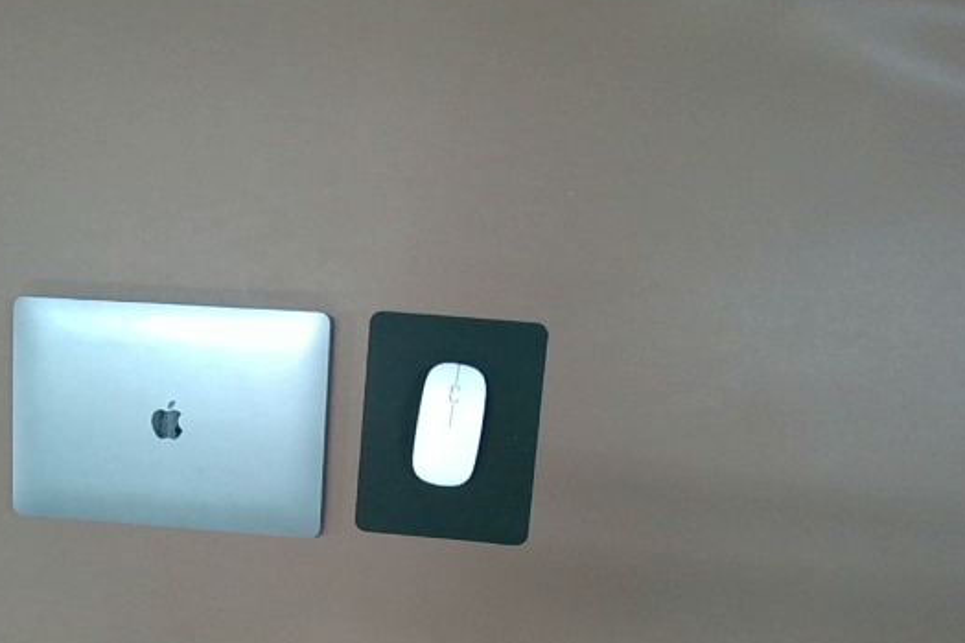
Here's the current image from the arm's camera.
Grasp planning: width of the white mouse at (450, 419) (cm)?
I'd estimate 5.7cm.
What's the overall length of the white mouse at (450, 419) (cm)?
Looks like 11.3cm.
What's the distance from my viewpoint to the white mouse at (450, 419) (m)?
0.650m or so.
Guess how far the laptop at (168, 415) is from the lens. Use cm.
It's 67.7cm away.
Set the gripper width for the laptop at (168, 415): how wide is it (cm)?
Something like 21.0cm.
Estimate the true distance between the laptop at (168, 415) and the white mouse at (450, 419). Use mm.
Around 266mm, point to point.
